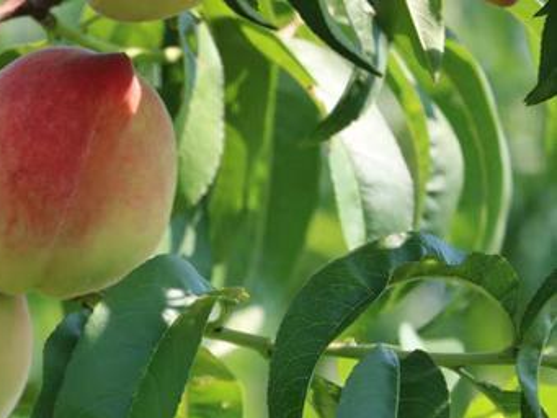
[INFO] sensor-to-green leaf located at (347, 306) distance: 0.808m
